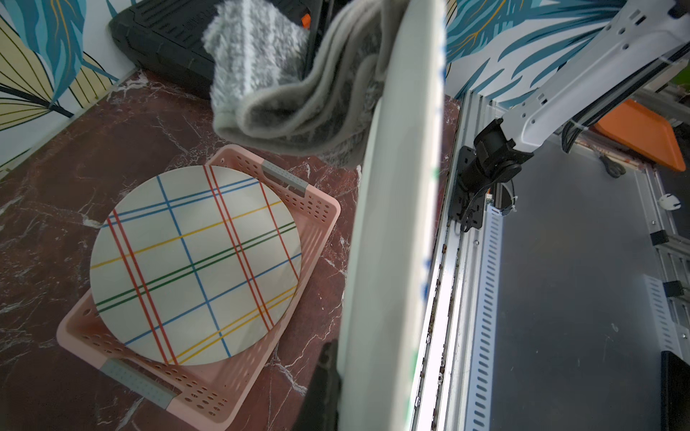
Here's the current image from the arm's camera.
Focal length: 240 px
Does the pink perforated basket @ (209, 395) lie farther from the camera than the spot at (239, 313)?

no

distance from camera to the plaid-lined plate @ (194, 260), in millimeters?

Its depth is about 332 mm.

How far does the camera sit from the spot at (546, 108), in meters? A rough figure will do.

About 0.35 m.

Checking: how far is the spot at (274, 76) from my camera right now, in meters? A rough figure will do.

0.12 m from the camera.

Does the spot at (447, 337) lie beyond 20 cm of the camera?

yes

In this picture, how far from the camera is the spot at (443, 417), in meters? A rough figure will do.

0.36 m from the camera.

